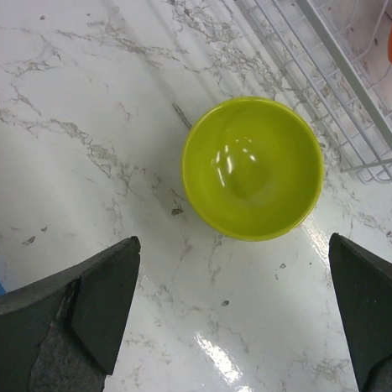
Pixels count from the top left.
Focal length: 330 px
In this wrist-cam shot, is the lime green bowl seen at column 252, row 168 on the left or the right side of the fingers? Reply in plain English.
From the hand's current position, the lime green bowl seen at column 252, row 168 is to the right.

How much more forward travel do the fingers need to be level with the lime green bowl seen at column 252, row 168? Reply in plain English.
The along-axis distance from the fingertips to the lime green bowl seen at column 252, row 168 works out to 13.1cm.

